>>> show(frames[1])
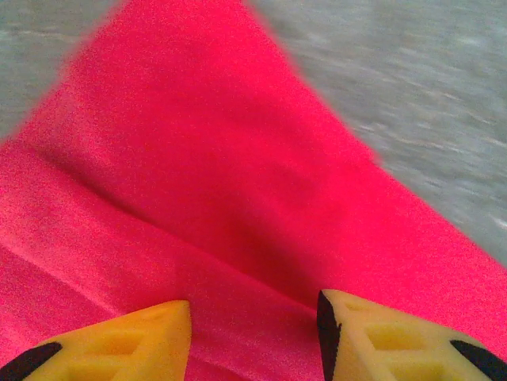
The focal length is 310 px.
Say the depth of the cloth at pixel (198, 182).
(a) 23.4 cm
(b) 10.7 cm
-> b
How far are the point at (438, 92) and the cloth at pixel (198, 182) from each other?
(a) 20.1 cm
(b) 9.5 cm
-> b
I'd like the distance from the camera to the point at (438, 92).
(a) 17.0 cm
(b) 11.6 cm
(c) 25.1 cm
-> b
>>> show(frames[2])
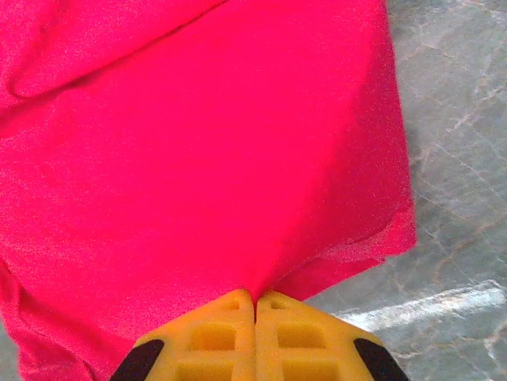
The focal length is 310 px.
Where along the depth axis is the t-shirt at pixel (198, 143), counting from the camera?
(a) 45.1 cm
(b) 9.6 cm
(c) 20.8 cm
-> c
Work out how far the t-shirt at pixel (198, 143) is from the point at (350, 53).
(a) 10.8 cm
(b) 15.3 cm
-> a
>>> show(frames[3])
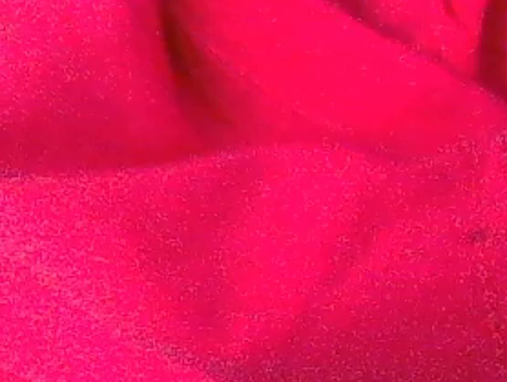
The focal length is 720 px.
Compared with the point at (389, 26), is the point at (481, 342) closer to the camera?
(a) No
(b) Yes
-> b
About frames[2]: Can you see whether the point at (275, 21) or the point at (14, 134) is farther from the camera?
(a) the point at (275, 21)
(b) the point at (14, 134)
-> b
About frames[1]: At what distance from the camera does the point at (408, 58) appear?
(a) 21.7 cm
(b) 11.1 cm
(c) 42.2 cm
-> b
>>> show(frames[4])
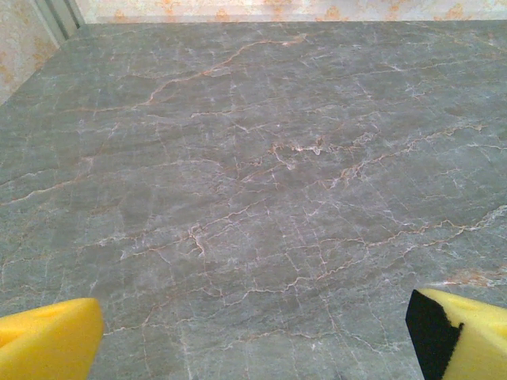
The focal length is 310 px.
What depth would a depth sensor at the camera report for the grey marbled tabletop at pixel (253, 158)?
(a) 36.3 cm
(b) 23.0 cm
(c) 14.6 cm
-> b
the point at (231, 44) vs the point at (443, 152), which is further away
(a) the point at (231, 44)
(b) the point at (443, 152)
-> a
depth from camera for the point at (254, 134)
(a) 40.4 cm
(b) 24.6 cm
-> b
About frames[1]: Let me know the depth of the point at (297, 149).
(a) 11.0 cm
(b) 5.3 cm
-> a
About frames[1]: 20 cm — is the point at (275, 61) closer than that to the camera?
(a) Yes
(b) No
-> a
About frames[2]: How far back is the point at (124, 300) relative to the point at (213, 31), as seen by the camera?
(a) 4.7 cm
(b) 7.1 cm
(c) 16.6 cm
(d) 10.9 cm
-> a
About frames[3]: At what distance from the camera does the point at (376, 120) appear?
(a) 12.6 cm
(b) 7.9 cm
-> a
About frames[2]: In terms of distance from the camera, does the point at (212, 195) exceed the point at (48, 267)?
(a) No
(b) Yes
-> a
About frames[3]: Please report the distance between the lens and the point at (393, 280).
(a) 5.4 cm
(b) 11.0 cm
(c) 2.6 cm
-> b
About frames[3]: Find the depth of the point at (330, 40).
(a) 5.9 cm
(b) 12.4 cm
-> b
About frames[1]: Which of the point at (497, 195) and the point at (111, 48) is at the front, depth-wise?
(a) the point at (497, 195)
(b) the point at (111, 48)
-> b
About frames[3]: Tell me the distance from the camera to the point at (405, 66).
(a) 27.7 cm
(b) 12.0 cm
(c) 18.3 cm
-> b
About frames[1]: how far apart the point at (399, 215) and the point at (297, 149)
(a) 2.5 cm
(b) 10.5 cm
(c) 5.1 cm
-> c
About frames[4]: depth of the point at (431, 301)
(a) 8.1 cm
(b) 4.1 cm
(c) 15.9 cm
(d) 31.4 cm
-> a
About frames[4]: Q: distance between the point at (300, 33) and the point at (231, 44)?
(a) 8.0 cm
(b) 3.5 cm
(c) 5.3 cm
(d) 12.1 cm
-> a
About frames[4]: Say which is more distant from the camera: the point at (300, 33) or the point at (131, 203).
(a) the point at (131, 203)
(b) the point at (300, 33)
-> b
